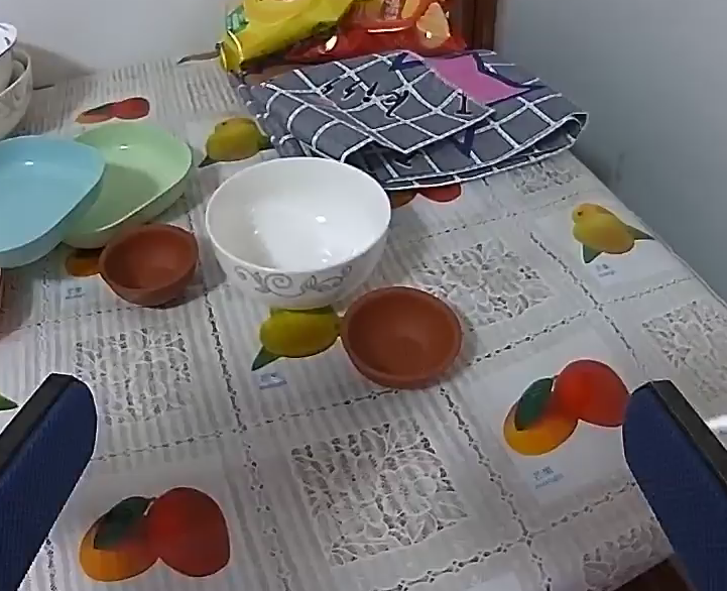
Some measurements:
Estimate the distance between the camera and the white bowl at (298, 229). In millimeters, please.
=> 457
How far away does point (471, 252) sit from the point where this was shot (millimeters)?
=> 456
Judging from the image, how far is the white bowl at (298, 229) from the plates at (11, 204) (millimeters)?
=> 236
Say the depth of the plates at (11, 204). In millimeters, please.
=> 439
Camera-wise, point (165, 236) or point (606, 195), which is closer?
=> point (165, 236)
